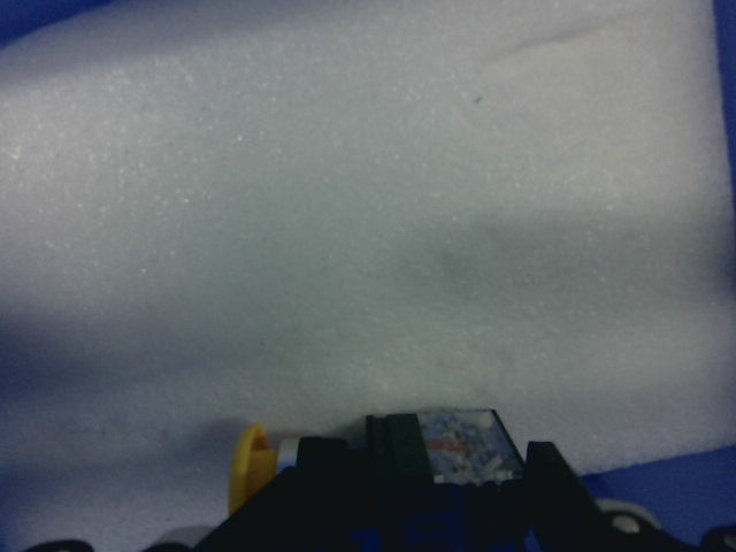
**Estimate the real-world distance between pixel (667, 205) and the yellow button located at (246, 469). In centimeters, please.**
13.8 cm

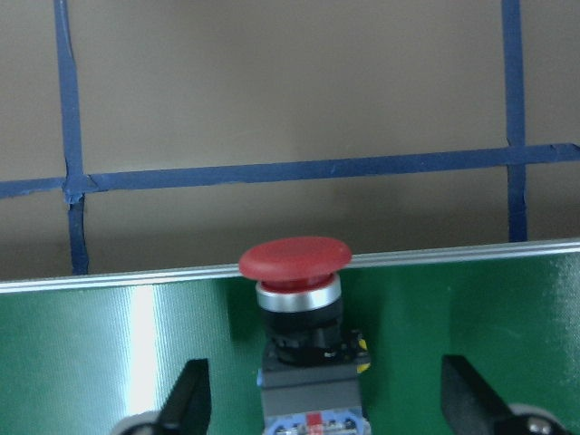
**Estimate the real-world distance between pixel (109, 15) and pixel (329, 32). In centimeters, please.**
12.1 cm

